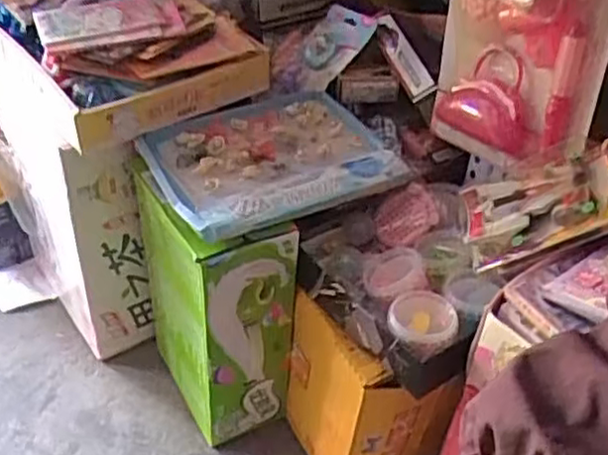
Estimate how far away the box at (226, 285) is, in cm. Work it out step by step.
Edge pixels: (136, 160), (215, 446)
Real size ≈ 37.9 cm
Apparent size = √((215 − 136)² + (446 − 160)²) = 297 px
Focal length ≈ 710 px
Depth = focal length × real size ÷ apparent size = 710 × 37.9 ÷ 297 = 90.6 cm
